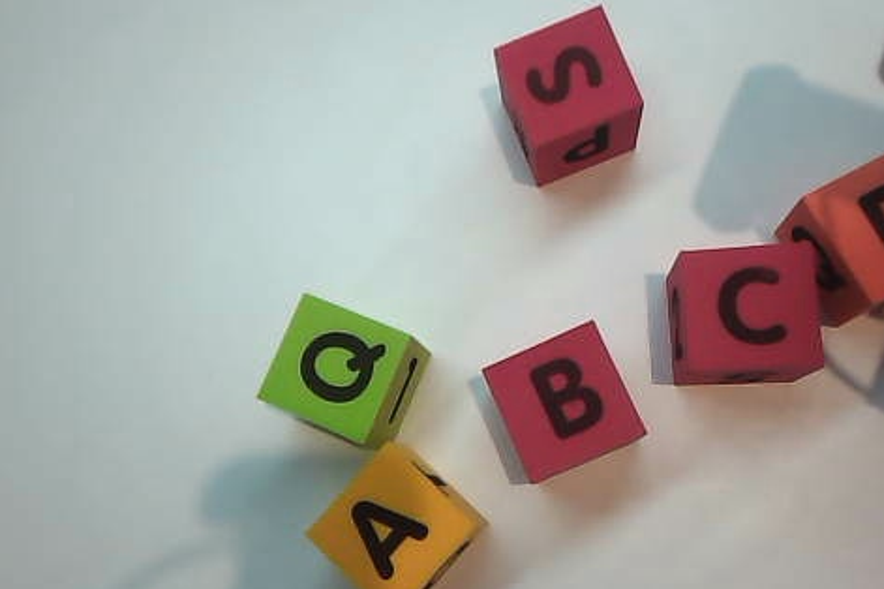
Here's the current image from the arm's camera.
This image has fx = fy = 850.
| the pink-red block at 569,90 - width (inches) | 2.1 |
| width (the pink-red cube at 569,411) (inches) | 1.9 |
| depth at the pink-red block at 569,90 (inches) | 14.3 |
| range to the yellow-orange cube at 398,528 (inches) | 13.3 |
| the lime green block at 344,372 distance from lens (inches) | 14.0 |
